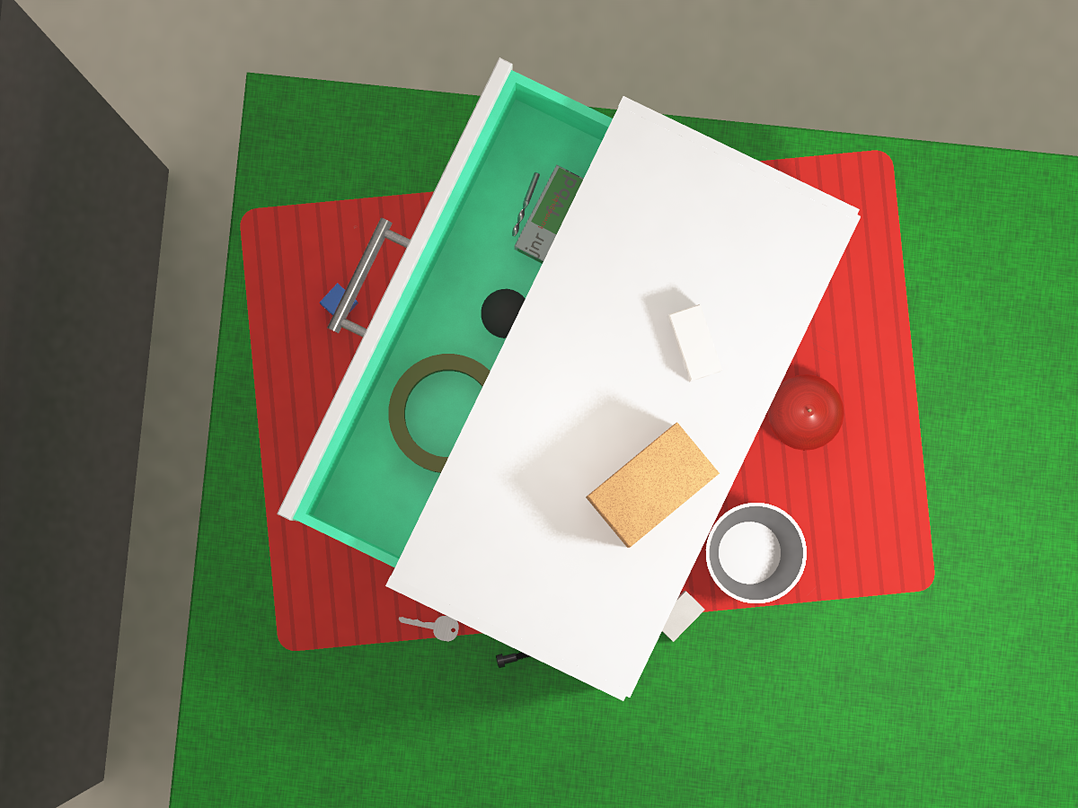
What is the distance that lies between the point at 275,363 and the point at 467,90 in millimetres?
1038

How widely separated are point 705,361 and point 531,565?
221 millimetres

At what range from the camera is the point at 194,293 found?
3709 millimetres

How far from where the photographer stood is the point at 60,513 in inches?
122.61

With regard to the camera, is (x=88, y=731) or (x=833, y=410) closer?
(x=833, y=410)

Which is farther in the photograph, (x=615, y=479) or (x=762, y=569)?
(x=762, y=569)

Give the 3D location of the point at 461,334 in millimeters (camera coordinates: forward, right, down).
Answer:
(2617, -68, -61)

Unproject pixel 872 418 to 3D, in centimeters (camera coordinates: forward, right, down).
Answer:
(276.2, 30.7, 1.4)

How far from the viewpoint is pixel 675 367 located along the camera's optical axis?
248.8cm

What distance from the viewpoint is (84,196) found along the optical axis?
3062 mm

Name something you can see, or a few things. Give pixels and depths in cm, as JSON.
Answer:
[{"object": "ball", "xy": [501, 311], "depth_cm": 257.6}, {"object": "key", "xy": [437, 627], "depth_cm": 274.6}]

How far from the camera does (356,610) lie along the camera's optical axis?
274.9 centimetres

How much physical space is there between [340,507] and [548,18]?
1270mm

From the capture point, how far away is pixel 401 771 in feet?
9.00

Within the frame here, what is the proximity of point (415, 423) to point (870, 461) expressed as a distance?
43.9 centimetres

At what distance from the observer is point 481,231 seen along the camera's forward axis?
2622 mm

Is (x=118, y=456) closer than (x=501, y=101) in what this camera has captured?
No

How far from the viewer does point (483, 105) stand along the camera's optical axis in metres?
2.51
